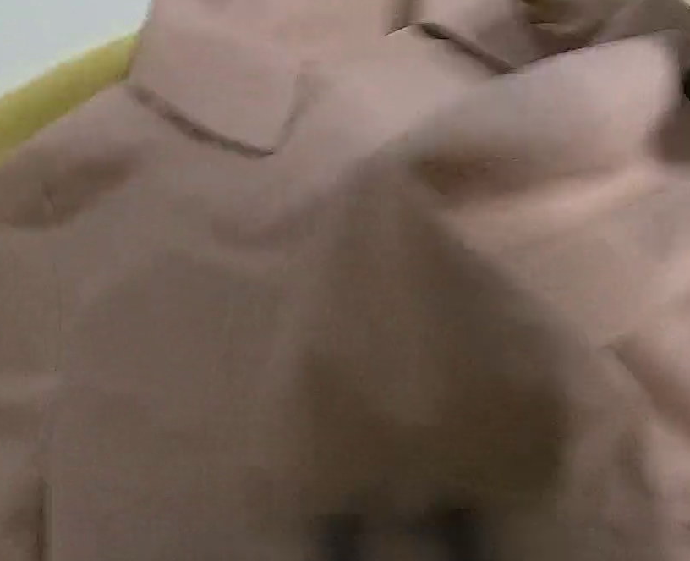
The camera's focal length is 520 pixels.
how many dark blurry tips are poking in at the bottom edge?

two

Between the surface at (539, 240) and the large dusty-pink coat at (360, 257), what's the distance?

2.3 inches

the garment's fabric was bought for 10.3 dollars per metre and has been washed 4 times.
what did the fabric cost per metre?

10.3 dollars

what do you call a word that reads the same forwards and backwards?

it's called a palindrome, like 'level'.

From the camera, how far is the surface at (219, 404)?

5.4 inches

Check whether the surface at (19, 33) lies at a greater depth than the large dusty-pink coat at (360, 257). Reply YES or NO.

YES

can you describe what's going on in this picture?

a pinkish-beige piece of clothing fills most of the view, with folds and flap-like edges near the top. a curved yellow edge and a pale area show in the top left corner. the whole shot is pretty blurry, with a shadowy patch toward the bottom.

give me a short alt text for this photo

a blurry close-up of a rumpled pinkish-beige garment seen from a robot's gripper.

